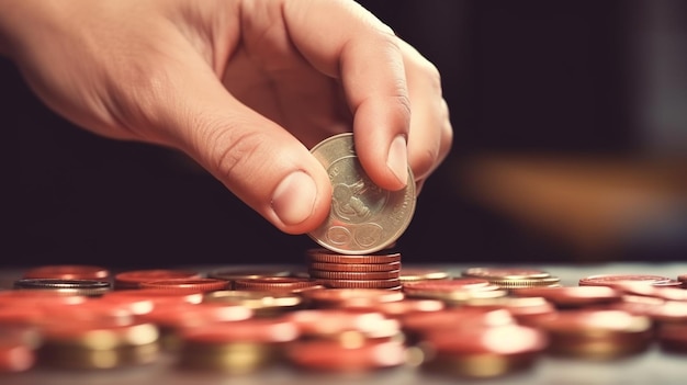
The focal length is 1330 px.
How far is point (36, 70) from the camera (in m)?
0.367
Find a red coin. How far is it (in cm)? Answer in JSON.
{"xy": [488, 340], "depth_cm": 24.2}
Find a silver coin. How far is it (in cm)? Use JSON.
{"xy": [359, 203], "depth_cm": 33.2}
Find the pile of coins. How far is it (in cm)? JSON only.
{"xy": [355, 270], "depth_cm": 32.8}
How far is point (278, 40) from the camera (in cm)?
36.9
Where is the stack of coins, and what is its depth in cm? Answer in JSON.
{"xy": [513, 276], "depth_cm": 34.3}
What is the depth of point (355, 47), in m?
0.345
